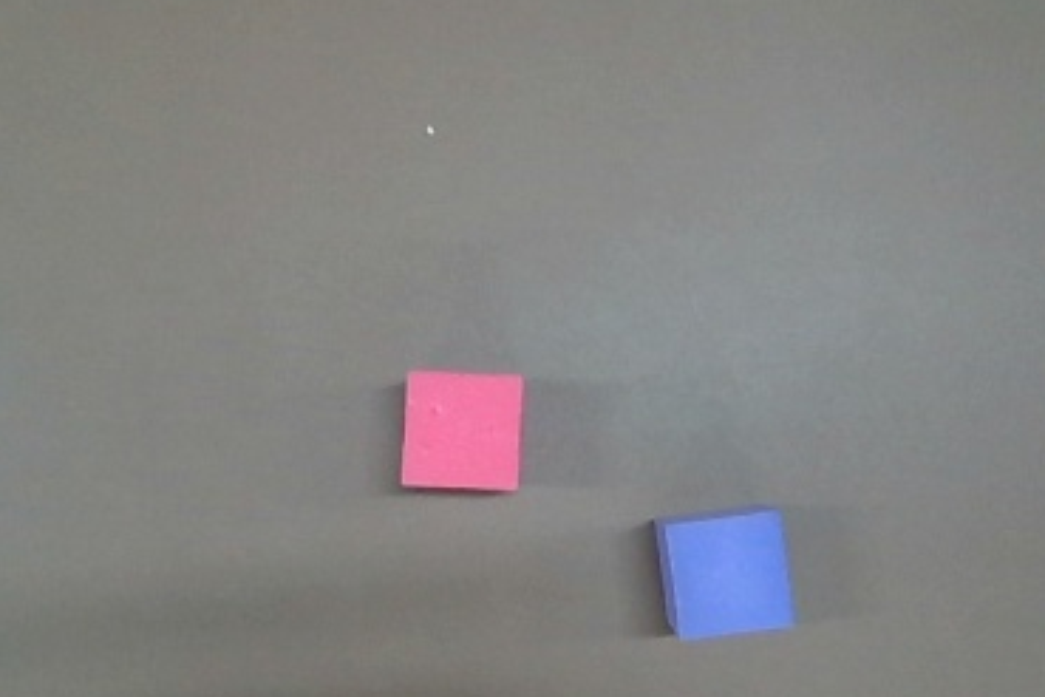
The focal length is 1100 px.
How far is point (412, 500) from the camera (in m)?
0.62
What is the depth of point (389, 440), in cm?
61.7
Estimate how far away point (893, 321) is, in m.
0.62
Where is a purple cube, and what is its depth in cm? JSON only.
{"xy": [723, 573], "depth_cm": 55.8}
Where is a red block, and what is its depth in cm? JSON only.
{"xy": [463, 434], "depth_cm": 55.9}
